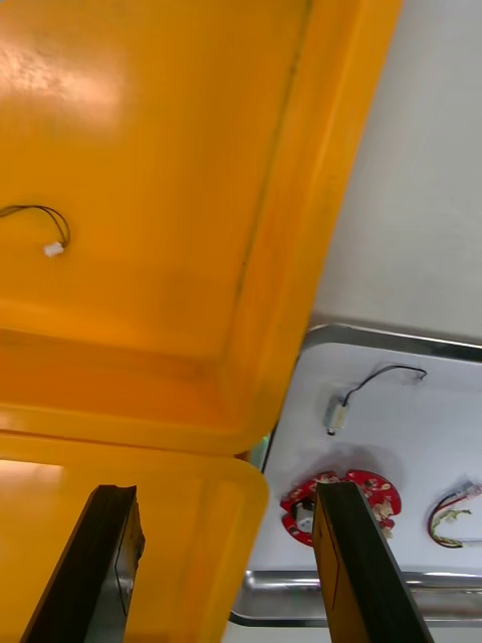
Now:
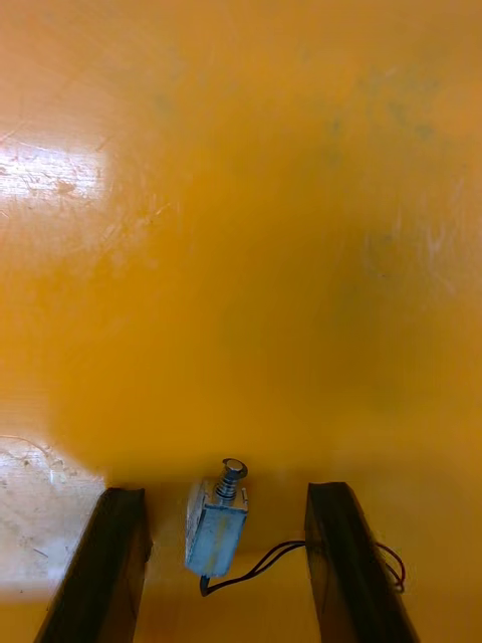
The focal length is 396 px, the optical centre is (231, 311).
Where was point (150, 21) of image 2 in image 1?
out of view
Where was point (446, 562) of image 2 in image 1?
[101, 237]
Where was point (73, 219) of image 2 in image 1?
out of view
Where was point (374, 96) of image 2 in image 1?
out of view
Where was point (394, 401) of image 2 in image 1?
[60, 129]
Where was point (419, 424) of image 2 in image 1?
[75, 146]
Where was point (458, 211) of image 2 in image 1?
[83, 27]
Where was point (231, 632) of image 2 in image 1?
out of view
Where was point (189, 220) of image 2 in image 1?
out of view
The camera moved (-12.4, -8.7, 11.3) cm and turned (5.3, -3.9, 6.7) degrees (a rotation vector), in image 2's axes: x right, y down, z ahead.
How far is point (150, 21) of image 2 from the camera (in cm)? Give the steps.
Same point in image 1: out of view, so can't triangulate
Depth: about 7.5 cm
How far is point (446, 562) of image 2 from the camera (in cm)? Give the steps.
Same point in image 1: (101, 237)
Lens distortion: small
Without the rotation = (101, 237) rotated by (-5.3, 3.9, -6.7) degrees = (126, 289)
Parallax in x = 126 - 446 = -320 px
Pixels from centre = 126 - 231 = -105 px
Depth = (focal length * move right - pixels from centre * move ahead) / parallax = (396 * (-12.4) - (-105) * 11.3) / (-320) = (-4910.4 - (-1186.5)) / (-320) = -3723.9 / (-320) = 11.6 cm
